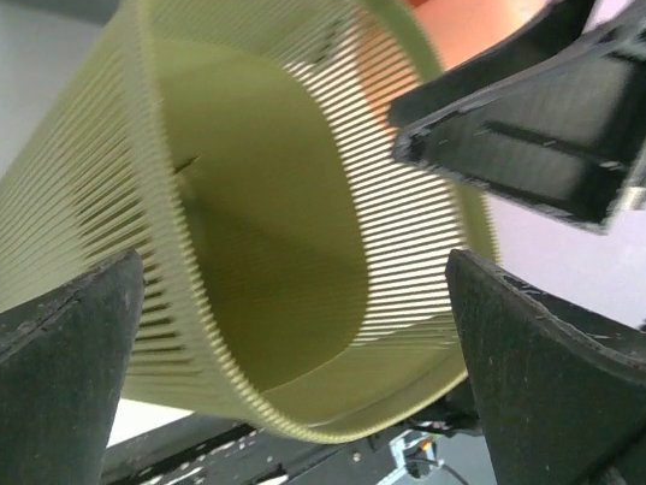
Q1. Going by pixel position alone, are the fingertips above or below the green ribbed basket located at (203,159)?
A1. Below

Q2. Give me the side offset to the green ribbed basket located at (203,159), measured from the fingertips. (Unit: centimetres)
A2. Left by 9.4 centimeters

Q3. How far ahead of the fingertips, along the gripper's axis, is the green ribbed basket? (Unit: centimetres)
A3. 27.8 centimeters

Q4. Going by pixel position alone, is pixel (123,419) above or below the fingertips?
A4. Below

